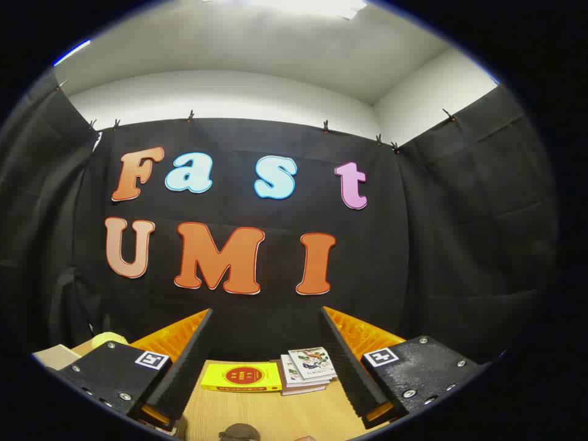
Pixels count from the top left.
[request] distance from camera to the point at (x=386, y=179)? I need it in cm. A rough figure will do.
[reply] Looks like 110 centimeters.
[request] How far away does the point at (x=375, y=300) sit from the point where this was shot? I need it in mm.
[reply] 878 millimeters, roughly.
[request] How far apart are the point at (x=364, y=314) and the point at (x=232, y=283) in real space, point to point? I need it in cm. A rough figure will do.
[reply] Roughly 65 centimeters in a straight line.
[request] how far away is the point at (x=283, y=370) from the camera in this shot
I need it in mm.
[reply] I'd say 511 millimeters.
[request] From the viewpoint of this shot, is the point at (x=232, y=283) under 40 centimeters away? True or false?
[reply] false
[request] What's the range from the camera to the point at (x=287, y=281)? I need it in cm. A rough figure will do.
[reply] Roughly 81 centimeters from the viewpoint.
